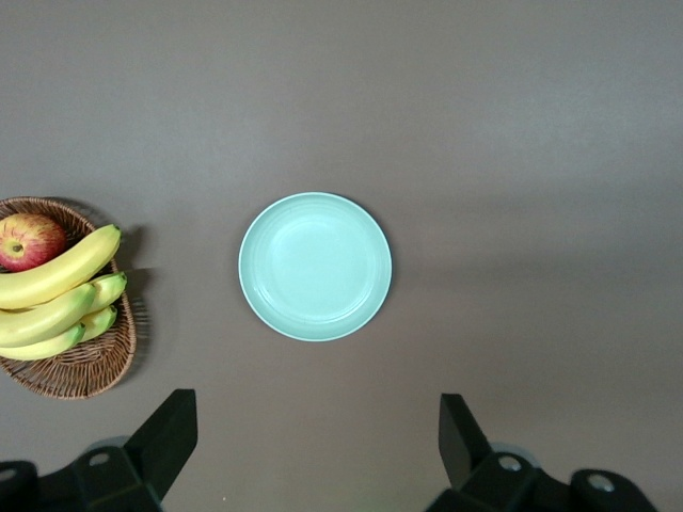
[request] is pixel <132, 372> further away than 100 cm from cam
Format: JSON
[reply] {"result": false}
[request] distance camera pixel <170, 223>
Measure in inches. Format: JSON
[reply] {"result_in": 21.7}
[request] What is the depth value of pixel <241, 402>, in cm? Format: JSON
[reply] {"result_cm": 60.4}
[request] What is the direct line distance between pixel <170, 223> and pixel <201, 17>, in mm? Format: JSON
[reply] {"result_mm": 259}
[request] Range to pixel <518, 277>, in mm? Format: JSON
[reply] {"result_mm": 564}
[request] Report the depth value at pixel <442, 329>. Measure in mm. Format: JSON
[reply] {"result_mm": 579}
